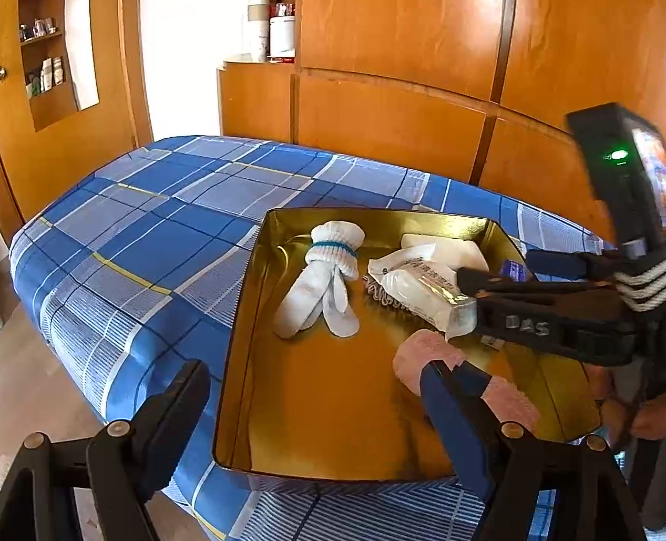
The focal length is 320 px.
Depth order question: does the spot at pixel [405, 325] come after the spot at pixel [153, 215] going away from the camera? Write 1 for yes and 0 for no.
0

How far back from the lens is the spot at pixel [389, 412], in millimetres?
229

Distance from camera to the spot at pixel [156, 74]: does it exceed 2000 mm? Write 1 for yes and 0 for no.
0

